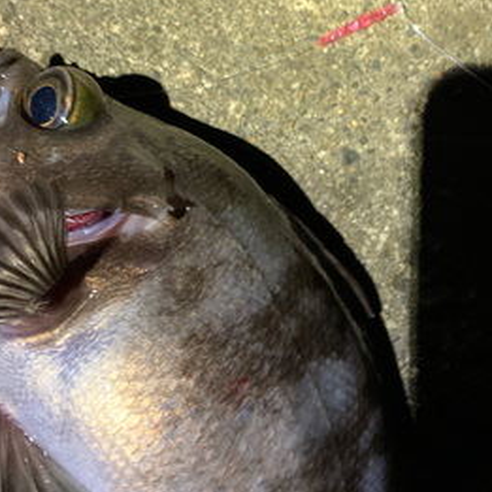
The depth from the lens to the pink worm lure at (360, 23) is 175 mm.
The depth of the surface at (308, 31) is 174 mm.
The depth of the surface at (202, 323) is 130 mm.
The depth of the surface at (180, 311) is 130 mm.
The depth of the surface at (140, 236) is 132 mm.
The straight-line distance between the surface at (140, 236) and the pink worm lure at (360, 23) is 87 mm.
